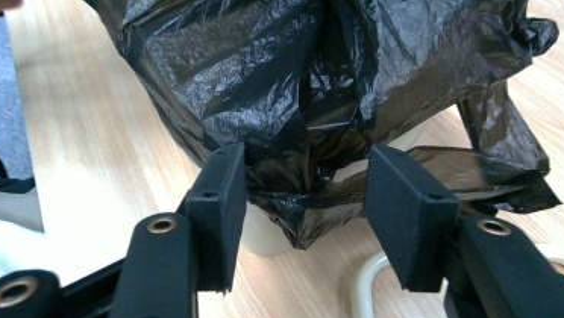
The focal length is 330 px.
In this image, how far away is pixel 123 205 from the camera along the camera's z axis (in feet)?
0.82

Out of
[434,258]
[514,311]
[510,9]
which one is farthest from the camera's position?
[510,9]

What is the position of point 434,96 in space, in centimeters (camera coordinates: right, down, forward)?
(6.1, -2.5, 13.3)

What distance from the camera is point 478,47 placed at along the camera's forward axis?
0.14 metres

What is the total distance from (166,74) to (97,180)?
168mm

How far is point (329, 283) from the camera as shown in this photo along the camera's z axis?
0.716ft

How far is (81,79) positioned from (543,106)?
17.50 inches

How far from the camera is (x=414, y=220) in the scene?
0.246ft

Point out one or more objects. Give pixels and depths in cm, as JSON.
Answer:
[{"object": "bin wall", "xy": [267, 236], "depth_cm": 21.1}]

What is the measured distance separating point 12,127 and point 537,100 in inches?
51.54

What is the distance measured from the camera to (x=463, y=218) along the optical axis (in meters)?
0.07

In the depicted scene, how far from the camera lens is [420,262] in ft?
0.25

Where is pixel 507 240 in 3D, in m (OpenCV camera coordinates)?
(0.044, 0.016, 0.065)

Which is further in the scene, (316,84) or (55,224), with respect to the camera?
(55,224)

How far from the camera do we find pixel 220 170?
8.6 cm

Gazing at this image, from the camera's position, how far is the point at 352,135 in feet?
0.42

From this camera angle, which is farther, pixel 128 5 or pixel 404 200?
pixel 128 5

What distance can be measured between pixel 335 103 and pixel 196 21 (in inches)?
2.74
